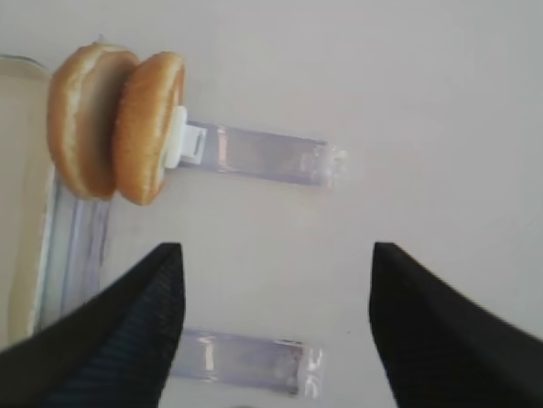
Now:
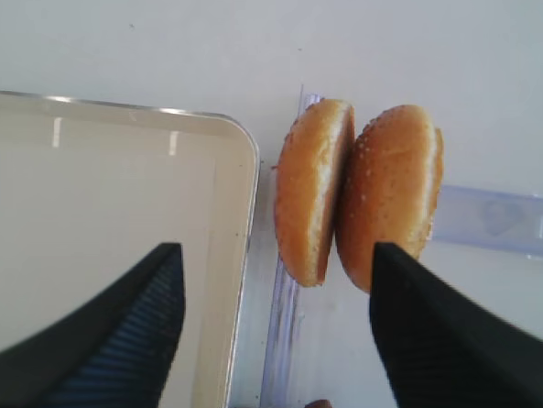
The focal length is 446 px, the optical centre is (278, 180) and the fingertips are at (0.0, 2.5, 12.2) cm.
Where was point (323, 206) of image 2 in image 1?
[75, 125]
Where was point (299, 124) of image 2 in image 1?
[65, 60]
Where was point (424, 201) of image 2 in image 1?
[157, 122]
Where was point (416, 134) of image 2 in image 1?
[156, 72]
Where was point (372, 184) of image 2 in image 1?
[123, 111]
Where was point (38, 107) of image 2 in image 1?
out of view
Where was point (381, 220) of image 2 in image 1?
[126, 138]
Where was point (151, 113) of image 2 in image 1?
out of view
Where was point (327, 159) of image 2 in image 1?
[76, 86]
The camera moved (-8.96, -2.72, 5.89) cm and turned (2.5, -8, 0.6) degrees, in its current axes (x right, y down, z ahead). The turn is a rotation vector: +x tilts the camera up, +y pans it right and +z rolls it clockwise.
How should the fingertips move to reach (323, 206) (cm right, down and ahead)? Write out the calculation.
Same point in image 1: (75, 125)
Lens distortion: small
With the camera's turn undone = (75, 125) rotated by (-2.5, 8, -0.6) degrees = (146, 149)
Shift in x = 146 - 323 = -177 px
Pixels from centre = 146 - 278 = -132 px
Depth = (focal length × move right - pixels from centre × move ahead) / shift = (446 × (-8.96) - (-132) × 5.89) / (-177) = (-3996.16 - (-777.48)) / (-177) = -3218.68 / (-177) = 18.2 cm
Right of the camera = (x - centre x) × depth / focal length = (323 - 278) × 18.2 / 446 = 1.8 cm
Down from the camera = (y - centre y) × depth / focal length = (206 - 180) × 18.2 / 446 = 1.1 cm
Offset = (right, down, depth) - fingertips = (1.8, 1.1, 18.2) - (0.0, 2.5, 12.2) = (1.8, -1.4, 6.0) cm
Would closing now pinch that exact spot? no
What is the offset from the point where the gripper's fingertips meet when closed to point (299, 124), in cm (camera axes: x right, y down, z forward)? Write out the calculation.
Same point in image 1: (65, 60)
Lens distortion: small
With the camera's turn undone = (65, 60) rotated by (-2.5, 8, -0.6) degrees = (138, 88)
Shift in x = 138 - 299 = -161 px
Pixels from centre = 138 - 278 = -140 px
Depth = (focal length × move right - pixels from centre × move ahead) / shift = (446 × (-8.96) - (-140) × 5.89) / (-161) = (-3996.16 - (-824.6)) / (-161) = -3171.56 / (-161) = 19.7 cm
Right of the camera = (x - centre x) × depth / focal length = (299 - 278) × 19.7 / 446 = 0.9 cm
Down from the camera = (y - centre y) × depth / focal length = (124 - 180) × 19.7 / 446 = -2.5 cm
Offset = (right, down, depth) - fingertips = (0.9, -2.5, 19.7) - (0.0, 2.5, 12.2) = (0.9, -5.0, 7.5) cm
Would closing now pinch that exact spot? no
